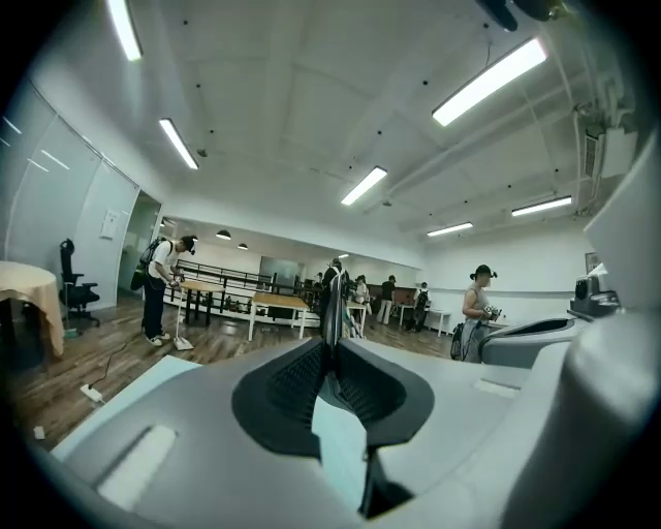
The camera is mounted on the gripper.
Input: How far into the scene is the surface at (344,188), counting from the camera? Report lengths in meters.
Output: 3.695 meters
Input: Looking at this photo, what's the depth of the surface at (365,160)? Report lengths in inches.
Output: 106.9 inches
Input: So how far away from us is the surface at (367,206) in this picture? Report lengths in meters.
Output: 4.205 meters
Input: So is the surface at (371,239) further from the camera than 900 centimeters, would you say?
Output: no
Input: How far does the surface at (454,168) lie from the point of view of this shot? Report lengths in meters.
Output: 2.140 meters
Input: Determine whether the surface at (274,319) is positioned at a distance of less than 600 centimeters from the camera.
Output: yes
